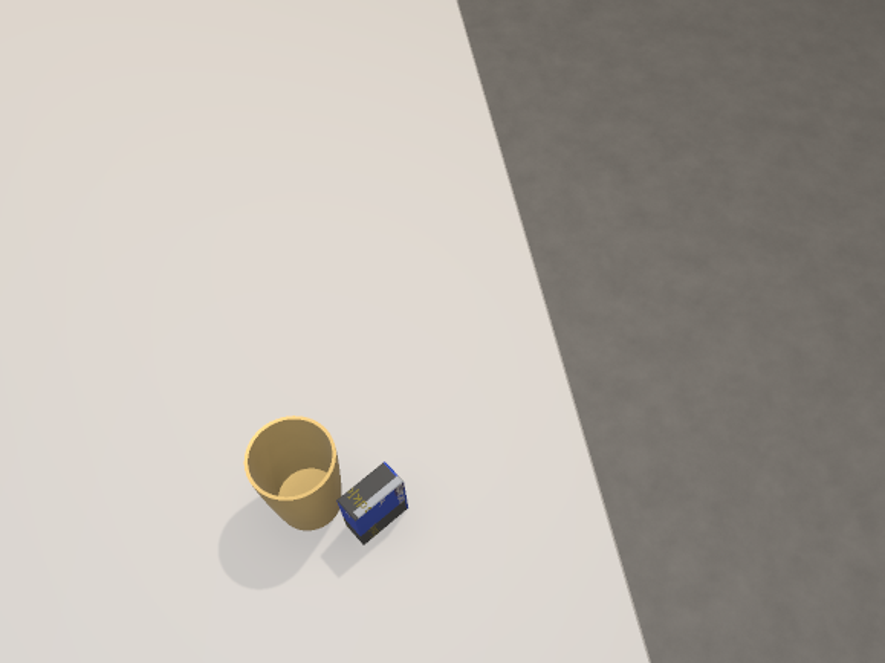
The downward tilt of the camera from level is 59°.
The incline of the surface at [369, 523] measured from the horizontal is 90°.
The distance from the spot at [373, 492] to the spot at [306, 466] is 8.6 cm.
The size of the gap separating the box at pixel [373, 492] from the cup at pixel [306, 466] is 0.6 cm.
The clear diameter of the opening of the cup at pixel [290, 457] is 5.9 cm.
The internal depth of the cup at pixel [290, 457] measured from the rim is 8.0 cm.
